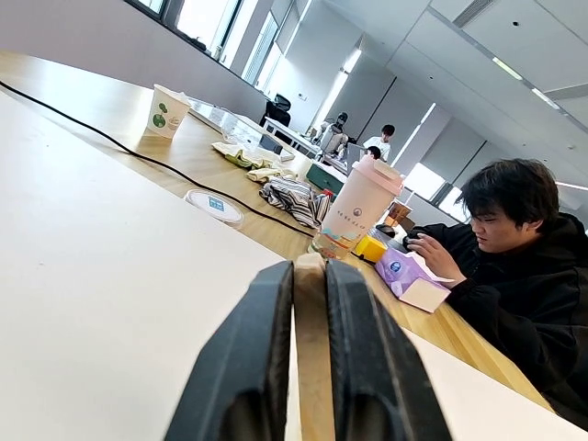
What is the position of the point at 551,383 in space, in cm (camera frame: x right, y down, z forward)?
(48.1, 27.4, 52.8)

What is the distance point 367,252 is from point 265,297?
0.54m

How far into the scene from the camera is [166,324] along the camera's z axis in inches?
7.58

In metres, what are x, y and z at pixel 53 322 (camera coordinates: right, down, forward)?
(-0.139, 0.046, 0.155)

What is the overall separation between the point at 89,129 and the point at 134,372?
384 millimetres

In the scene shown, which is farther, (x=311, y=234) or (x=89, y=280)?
(x=311, y=234)

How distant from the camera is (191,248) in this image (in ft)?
0.92

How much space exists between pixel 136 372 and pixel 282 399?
13.6 centimetres

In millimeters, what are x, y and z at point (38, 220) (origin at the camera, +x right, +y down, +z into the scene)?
(-197, -15, 207)

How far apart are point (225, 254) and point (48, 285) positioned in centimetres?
15.3

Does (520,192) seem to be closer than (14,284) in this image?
No

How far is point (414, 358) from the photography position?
59 millimetres

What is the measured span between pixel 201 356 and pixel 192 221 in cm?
28.7

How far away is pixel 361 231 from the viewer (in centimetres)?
43.2

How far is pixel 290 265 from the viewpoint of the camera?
93 millimetres

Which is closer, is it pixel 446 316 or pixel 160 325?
pixel 160 325

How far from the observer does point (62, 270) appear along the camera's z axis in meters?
0.18

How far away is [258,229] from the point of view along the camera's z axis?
0.43 meters

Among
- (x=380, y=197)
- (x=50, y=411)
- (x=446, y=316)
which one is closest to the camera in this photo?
(x=50, y=411)

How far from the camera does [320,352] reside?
3.73 inches

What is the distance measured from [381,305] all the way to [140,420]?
0.14 meters

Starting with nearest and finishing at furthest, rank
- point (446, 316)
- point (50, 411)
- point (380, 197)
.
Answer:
point (50, 411), point (380, 197), point (446, 316)

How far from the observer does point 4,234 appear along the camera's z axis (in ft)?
0.60
